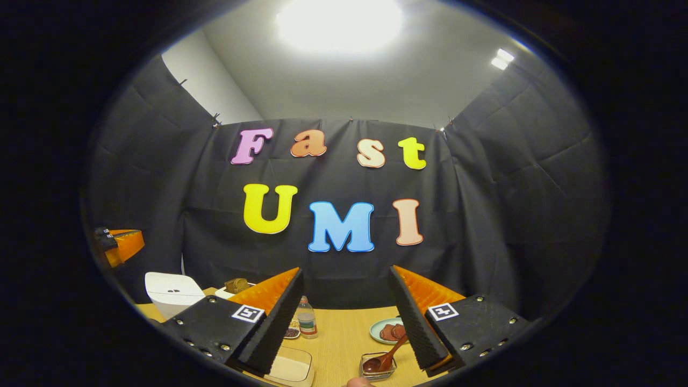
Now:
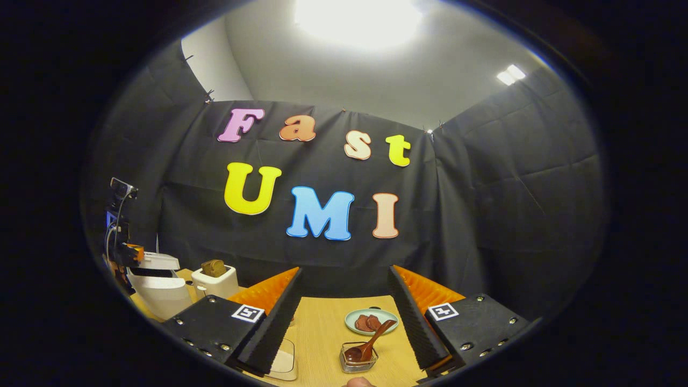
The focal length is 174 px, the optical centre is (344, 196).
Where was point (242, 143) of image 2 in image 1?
[255, 164]
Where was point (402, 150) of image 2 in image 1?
[416, 153]
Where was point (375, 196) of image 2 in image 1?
[395, 204]
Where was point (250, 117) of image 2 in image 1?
[260, 137]
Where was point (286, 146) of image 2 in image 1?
[299, 163]
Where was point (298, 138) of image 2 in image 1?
[309, 154]
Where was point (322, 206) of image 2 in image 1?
[342, 219]
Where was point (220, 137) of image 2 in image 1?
[233, 160]
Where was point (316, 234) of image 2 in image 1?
[338, 248]
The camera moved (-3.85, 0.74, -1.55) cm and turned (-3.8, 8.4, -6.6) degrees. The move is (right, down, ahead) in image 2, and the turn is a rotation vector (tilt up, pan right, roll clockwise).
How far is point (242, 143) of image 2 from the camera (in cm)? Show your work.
Same point in image 1: (255, 164)
Lens distortion: too large to triangulate
Estimated depth ≈ 88.6 cm
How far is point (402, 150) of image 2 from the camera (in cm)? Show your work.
Same point in image 1: (416, 153)
Lens distortion: too large to triangulate
Estimated depth ≈ 120.6 cm
